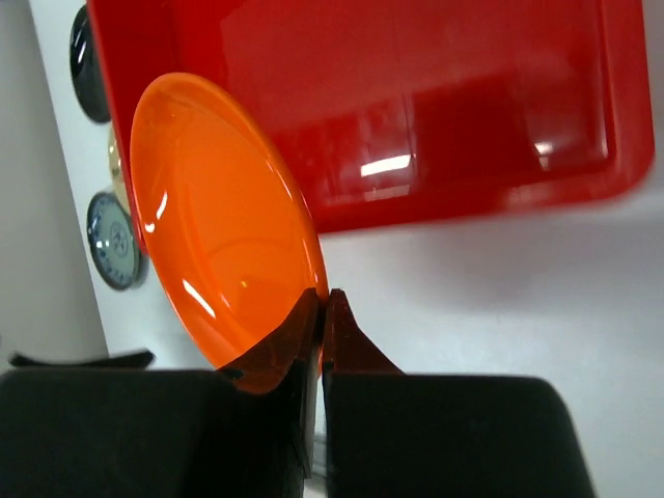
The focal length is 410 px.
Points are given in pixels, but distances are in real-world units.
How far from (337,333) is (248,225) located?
0.300 feet

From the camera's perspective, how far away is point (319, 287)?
138 mm

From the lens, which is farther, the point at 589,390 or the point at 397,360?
the point at 397,360

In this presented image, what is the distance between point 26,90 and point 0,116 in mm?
66

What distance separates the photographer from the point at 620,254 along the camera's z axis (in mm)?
238

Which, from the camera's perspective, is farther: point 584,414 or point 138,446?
point 584,414

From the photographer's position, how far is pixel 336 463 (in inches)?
1.16

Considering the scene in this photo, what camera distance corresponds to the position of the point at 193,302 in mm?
219

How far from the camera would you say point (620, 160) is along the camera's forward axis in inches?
6.61

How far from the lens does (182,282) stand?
0.718 feet

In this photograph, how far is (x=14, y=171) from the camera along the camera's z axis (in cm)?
69.1

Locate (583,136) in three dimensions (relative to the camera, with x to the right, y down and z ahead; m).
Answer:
(0.141, -0.064, 0.235)

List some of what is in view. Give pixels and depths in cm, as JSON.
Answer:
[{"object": "plate", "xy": [219, 218], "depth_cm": 18.7}, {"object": "bin", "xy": [415, 104], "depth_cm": 29.4}]

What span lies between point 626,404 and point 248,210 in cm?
25.6

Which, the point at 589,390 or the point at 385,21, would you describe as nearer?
the point at 589,390

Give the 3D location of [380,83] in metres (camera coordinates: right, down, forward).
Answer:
(0.030, -0.123, 0.308)

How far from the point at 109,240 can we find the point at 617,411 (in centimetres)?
66.8

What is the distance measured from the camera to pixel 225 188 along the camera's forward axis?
177mm
